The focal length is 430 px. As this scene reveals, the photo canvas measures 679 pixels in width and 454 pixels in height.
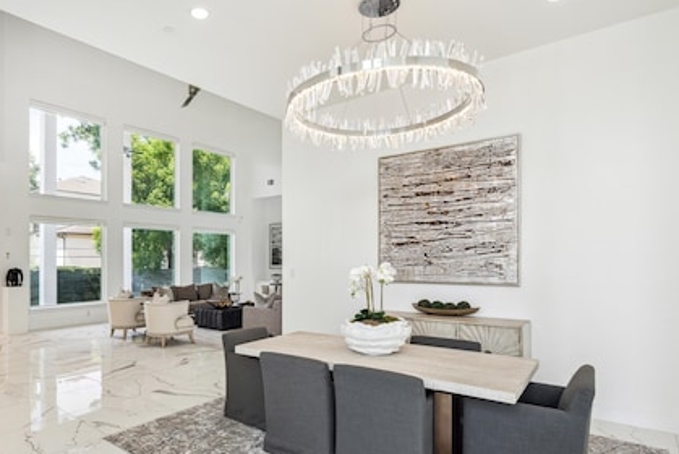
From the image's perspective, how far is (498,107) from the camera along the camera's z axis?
4.58 meters

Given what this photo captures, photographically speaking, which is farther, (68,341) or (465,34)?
(68,341)

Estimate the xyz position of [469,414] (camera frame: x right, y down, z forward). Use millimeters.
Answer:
(732, 1106, 2605)

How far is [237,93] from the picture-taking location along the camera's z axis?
508 centimetres

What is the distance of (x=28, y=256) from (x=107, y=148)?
292 cm

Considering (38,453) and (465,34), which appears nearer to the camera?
(38,453)

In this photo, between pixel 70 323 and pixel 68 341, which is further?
pixel 70 323

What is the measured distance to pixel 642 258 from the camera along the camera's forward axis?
3.94 meters

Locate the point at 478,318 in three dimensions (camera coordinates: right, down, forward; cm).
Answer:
(128, 89, 433)

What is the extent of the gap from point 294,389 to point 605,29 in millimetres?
3939

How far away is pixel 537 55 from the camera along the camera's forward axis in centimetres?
448

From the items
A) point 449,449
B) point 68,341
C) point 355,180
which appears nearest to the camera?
point 449,449

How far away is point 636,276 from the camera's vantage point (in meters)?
3.96

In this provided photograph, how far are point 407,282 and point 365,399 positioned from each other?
7.92 feet

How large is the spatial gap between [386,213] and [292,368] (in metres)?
2.66

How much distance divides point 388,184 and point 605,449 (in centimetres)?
302

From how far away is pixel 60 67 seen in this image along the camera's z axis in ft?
27.0

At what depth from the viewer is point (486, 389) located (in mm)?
2307

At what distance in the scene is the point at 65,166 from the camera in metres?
8.48

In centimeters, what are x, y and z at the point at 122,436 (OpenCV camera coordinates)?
(-172, 166, 305)

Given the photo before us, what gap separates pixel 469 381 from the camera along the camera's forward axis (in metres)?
2.42

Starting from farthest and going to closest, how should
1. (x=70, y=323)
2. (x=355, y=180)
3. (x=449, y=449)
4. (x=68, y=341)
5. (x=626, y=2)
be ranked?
1. (x=70, y=323)
2. (x=68, y=341)
3. (x=355, y=180)
4. (x=626, y=2)
5. (x=449, y=449)

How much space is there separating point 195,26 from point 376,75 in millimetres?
1870
